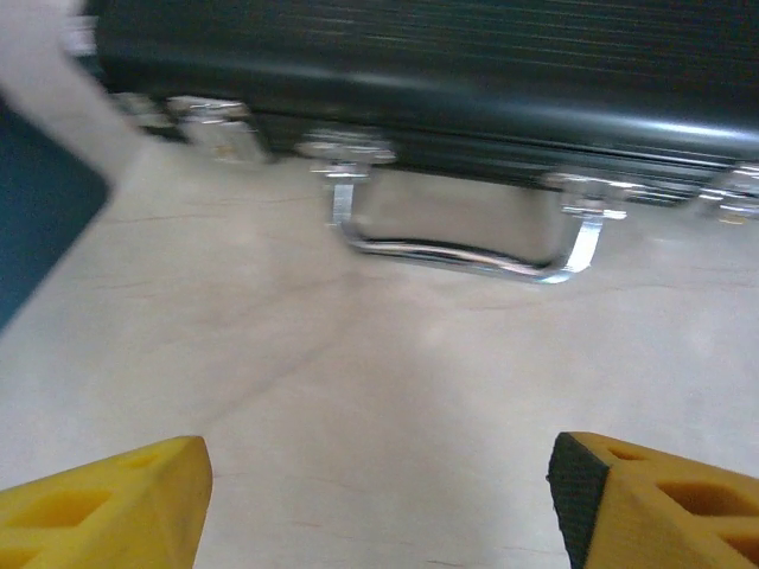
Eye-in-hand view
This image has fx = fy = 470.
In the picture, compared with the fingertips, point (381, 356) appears higher.
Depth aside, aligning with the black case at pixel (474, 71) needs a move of 3.0cm to the right and 6.9cm up.
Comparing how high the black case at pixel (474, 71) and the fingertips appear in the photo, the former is higher.
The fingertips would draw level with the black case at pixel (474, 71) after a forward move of 9.4cm.
